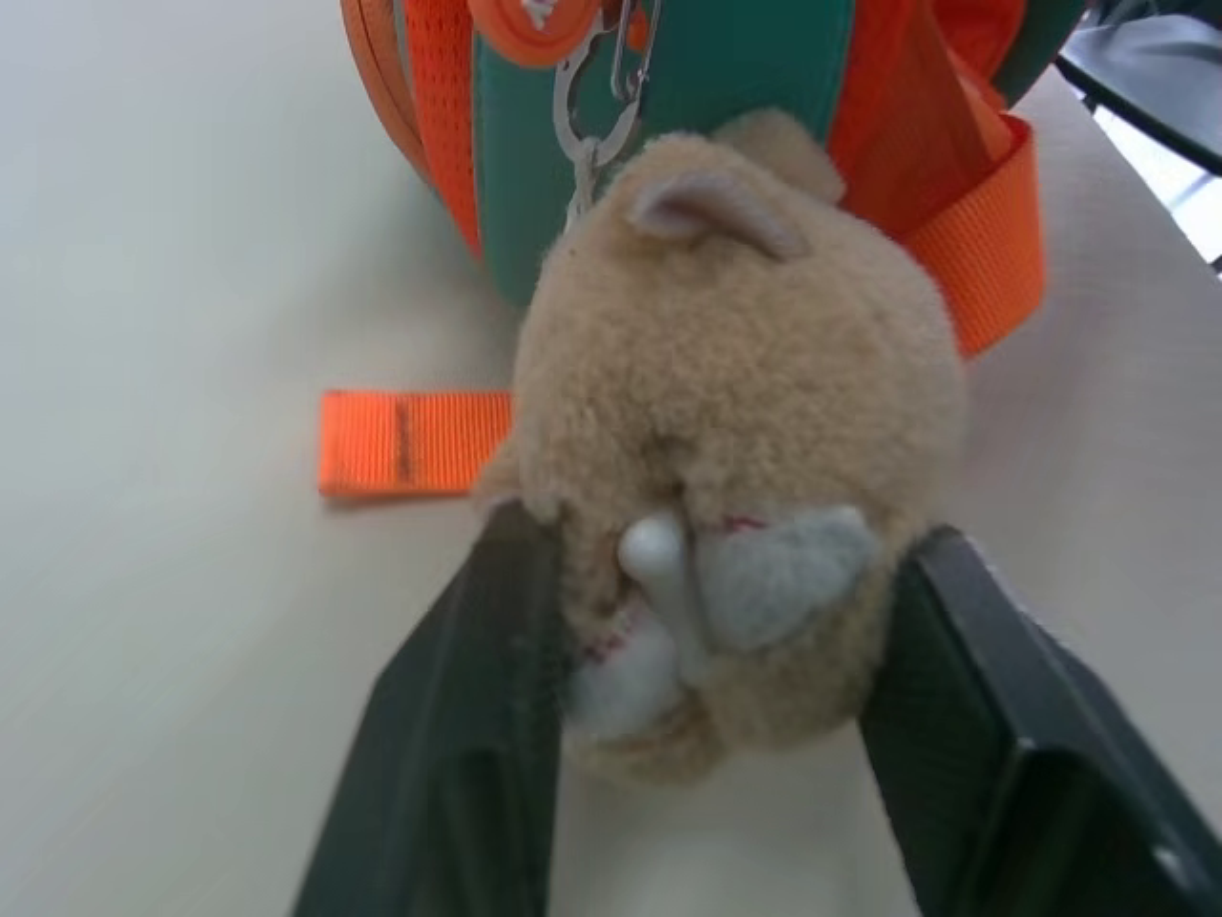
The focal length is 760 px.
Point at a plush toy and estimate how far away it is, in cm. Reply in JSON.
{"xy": [739, 400], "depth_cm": 7.5}
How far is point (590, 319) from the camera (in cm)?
8.1
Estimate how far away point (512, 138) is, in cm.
11.6
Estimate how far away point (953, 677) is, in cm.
6.5
